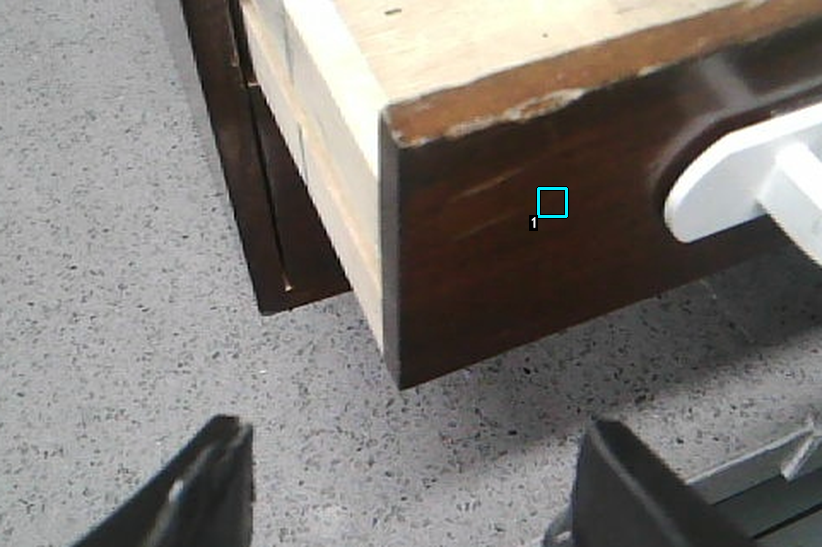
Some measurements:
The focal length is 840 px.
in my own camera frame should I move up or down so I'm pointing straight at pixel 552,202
Up
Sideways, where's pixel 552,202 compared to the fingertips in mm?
25 mm right
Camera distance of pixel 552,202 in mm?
150 mm
